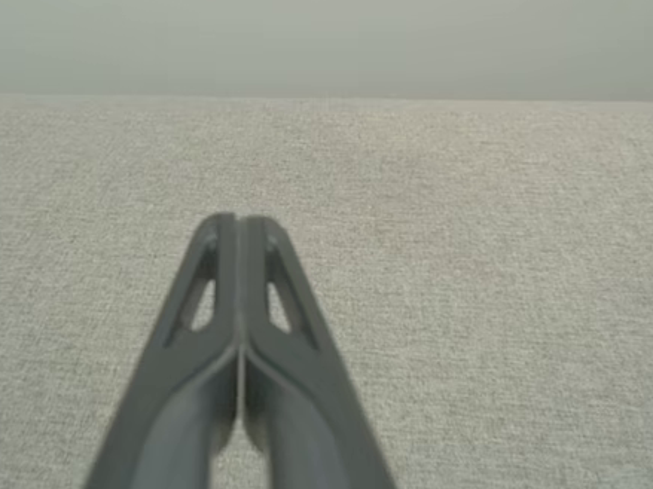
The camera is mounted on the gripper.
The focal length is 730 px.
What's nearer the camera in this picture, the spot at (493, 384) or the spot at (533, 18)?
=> the spot at (493, 384)
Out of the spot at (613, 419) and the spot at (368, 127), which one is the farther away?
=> the spot at (368, 127)
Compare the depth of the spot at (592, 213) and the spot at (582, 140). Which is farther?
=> the spot at (582, 140)
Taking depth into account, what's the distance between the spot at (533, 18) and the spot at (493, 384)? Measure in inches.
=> 17.5 inches
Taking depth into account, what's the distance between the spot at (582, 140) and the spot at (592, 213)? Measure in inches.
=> 3.1 inches
